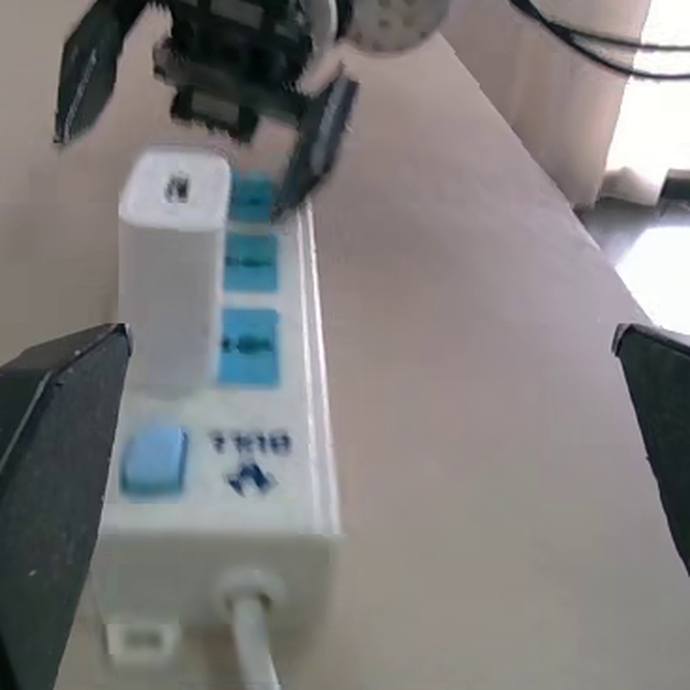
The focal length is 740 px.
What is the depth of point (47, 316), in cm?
25.1
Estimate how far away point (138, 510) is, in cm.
14.8
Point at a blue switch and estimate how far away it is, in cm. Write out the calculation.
Pixel: (155, 454)
Opposite edges: (123, 461), (185, 461)
Span in pixels = 185 − 123 = 62 px
True span ≈ 1.3 cm
Distance = focal length × true span ÷ span in pixels = 740 × 1.3 ÷ 62 = 15.5 cm
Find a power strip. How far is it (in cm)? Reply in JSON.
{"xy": [220, 510], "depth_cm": 15.1}
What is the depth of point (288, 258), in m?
0.23
